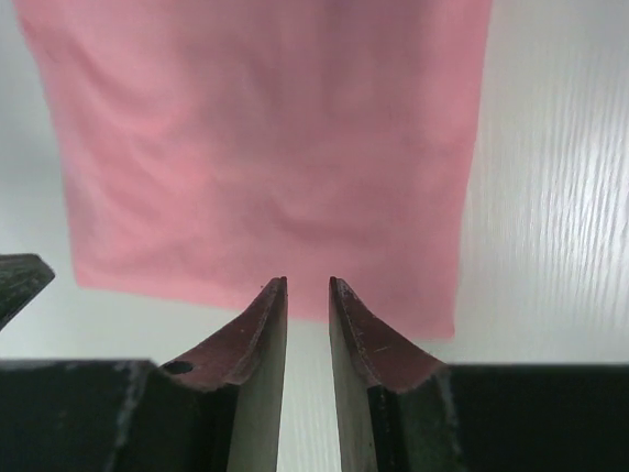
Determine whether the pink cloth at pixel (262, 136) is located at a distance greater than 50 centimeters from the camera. No.
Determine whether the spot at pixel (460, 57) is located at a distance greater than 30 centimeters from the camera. No.
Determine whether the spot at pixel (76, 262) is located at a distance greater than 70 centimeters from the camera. No.
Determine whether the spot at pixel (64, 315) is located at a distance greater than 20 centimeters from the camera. Yes.
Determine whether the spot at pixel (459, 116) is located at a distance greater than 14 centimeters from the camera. Yes.
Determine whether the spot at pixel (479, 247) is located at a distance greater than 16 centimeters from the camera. Yes.
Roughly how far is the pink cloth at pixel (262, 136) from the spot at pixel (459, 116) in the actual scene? 9.5 centimeters.
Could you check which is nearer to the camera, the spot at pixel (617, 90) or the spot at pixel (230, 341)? The spot at pixel (230, 341).
